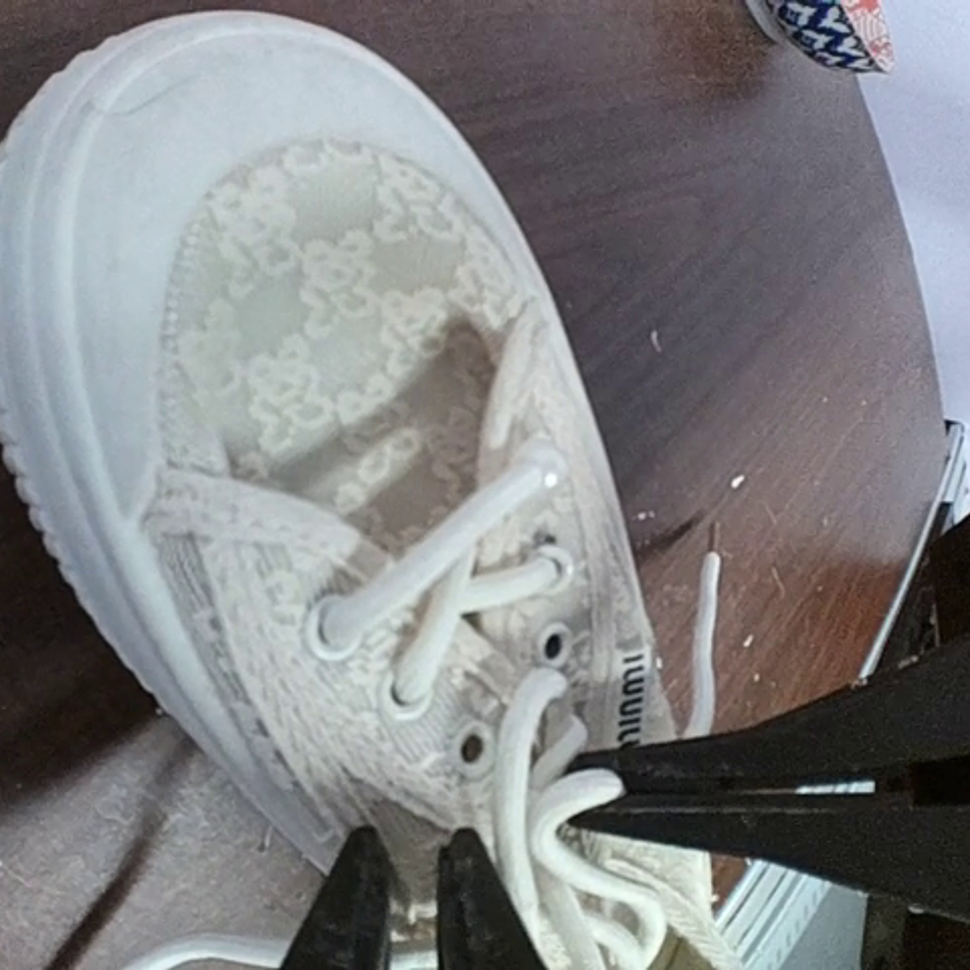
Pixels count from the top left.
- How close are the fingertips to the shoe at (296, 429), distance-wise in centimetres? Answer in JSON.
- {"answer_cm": 6.7}
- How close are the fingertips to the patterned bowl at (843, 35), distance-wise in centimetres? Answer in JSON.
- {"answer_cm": 36.1}
